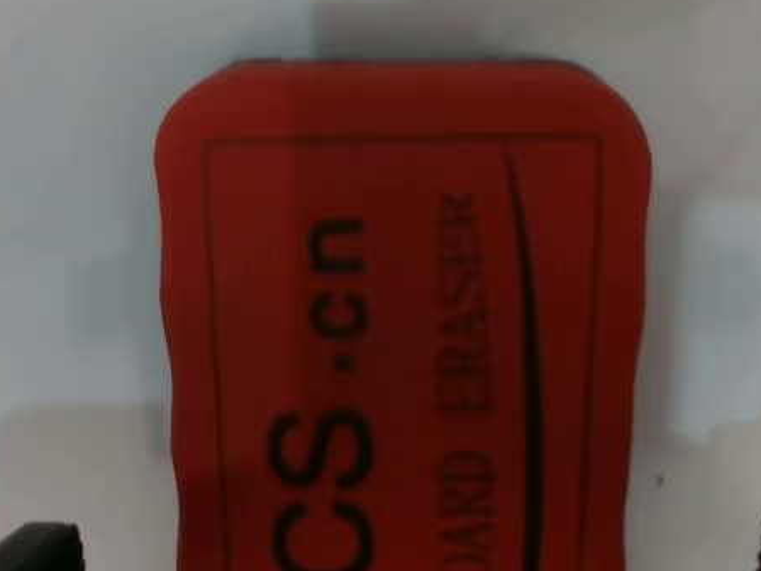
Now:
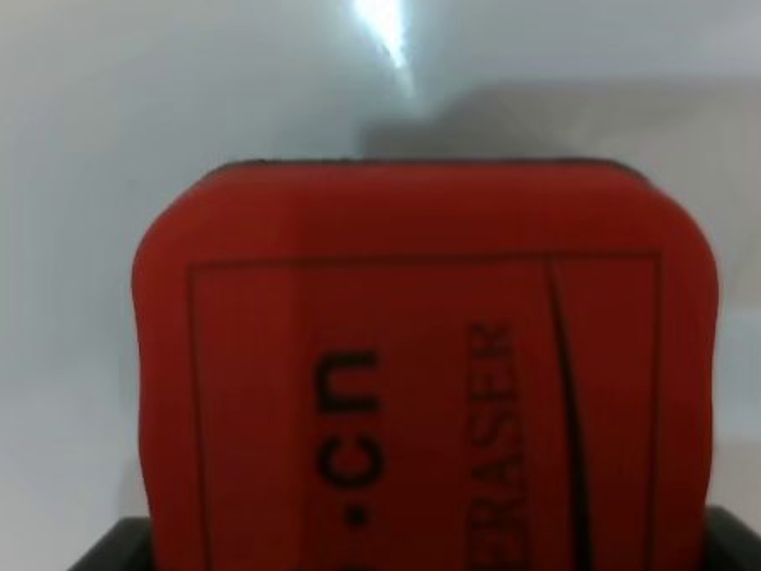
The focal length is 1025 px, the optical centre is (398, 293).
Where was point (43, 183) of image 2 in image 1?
out of view
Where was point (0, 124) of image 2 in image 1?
out of view
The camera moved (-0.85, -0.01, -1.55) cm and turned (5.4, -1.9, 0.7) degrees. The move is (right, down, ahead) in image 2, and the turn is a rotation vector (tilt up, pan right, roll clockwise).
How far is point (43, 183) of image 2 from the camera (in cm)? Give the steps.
In image 1: out of view, so can't triangulate
Depth by eye ≈ 14.2 cm
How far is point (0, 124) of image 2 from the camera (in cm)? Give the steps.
In image 1: out of view, so can't triangulate
Depth by eye ≈ 14.0 cm
